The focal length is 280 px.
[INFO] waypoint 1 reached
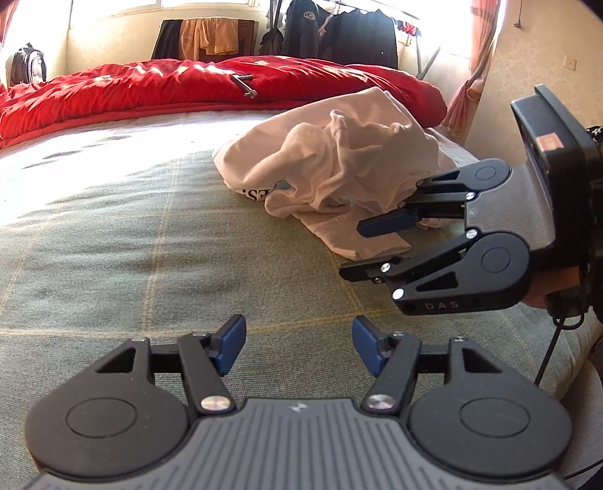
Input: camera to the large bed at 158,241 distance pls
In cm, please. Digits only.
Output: 23.9
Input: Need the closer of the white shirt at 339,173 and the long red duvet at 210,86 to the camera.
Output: white shirt
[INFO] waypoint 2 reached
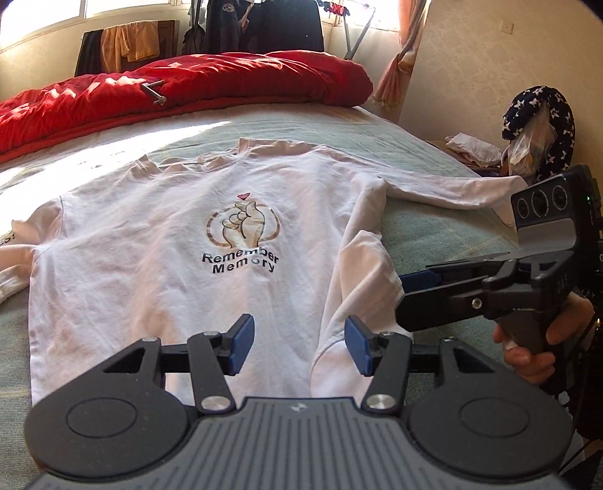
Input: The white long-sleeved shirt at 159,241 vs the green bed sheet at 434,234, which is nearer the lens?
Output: white long-sleeved shirt
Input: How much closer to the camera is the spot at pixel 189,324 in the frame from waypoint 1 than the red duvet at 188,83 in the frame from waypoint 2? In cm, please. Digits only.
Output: 43.2
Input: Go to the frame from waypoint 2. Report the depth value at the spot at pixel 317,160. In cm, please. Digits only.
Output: 43.0
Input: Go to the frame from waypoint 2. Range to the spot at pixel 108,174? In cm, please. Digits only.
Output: 33.2
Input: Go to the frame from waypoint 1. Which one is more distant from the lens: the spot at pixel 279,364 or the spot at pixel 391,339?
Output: spot at pixel 279,364
